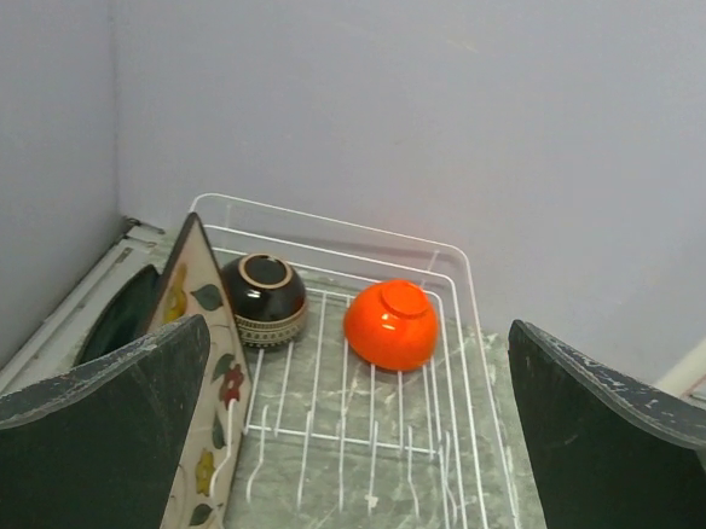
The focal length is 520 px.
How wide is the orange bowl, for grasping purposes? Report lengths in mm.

About 102 mm across.

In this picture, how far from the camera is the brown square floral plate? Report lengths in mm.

The camera is 375 mm from the brown square floral plate.

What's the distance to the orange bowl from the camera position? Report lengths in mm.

Estimated at 554 mm.

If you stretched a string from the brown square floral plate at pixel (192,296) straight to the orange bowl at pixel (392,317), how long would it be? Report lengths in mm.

Somewhere around 234 mm.

